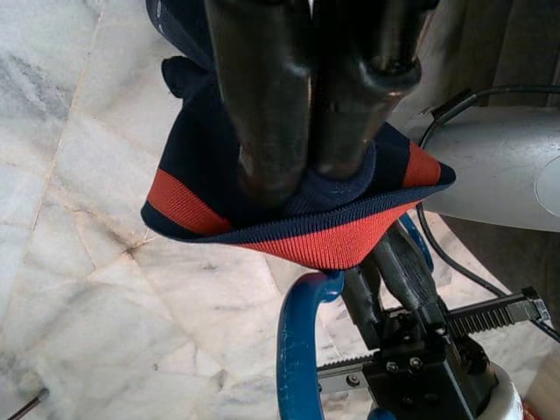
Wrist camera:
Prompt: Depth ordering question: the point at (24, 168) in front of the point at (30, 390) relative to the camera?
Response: yes

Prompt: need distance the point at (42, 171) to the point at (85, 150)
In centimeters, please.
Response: 10.5 centimeters

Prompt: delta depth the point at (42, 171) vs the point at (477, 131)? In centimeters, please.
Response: 49.9 centimeters

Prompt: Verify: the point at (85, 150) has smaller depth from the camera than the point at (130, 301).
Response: yes

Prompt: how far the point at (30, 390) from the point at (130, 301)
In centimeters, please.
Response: 43.4 centimeters

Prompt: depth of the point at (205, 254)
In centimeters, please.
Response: 96.6 centimeters

